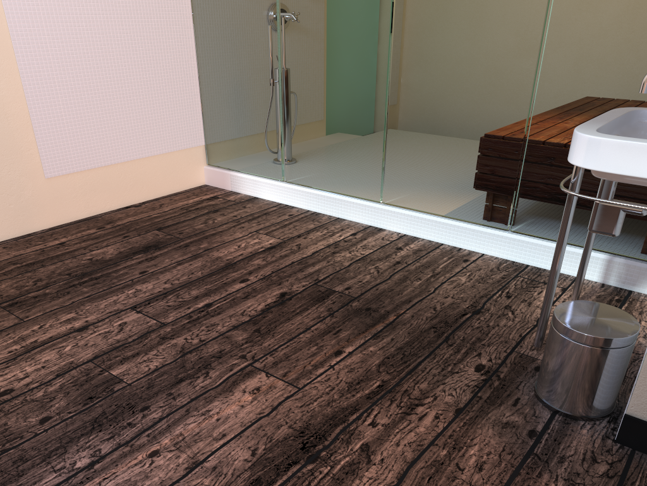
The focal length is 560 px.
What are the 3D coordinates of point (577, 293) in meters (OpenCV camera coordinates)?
(0.96, 0.11, 2.11)

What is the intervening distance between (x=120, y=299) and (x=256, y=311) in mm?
555

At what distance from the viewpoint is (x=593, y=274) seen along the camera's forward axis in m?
2.38

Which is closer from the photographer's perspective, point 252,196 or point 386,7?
point 386,7

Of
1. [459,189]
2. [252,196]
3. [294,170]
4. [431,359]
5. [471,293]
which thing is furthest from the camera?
[252,196]

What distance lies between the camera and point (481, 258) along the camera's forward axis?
8.55 feet

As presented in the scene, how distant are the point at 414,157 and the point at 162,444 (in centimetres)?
181

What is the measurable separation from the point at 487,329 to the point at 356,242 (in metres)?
0.95

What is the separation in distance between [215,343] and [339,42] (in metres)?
1.67

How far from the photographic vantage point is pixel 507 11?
7.38 feet

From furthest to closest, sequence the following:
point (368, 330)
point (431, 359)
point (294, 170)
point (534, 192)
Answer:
point (294, 170) → point (534, 192) → point (368, 330) → point (431, 359)

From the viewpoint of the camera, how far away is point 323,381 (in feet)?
5.69

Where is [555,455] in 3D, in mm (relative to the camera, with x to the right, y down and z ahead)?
(604, 493, 1456)

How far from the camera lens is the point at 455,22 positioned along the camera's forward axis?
239cm

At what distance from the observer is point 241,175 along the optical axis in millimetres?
3491

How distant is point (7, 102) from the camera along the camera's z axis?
262cm

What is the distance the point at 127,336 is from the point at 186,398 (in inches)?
17.6

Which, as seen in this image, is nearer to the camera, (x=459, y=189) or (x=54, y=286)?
(x=54, y=286)

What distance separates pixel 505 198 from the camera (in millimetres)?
2518

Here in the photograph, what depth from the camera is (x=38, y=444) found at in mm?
1482

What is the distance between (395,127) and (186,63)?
4.71 ft

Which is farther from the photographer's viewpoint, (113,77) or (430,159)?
(113,77)

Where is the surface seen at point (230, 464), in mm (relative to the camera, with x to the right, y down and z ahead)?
(-237, 506, 1427)
